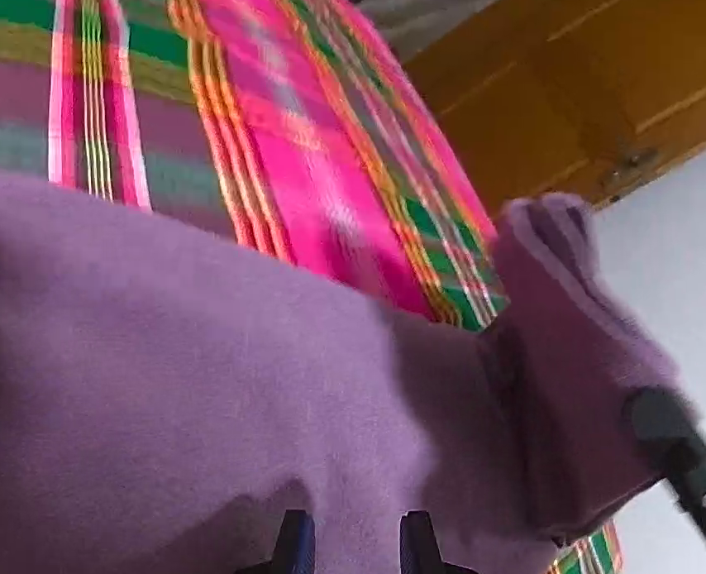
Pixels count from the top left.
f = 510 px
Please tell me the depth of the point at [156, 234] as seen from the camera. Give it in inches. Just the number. 5.7
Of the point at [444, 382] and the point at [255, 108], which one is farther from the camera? point at [255, 108]
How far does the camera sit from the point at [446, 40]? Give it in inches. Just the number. 74.5
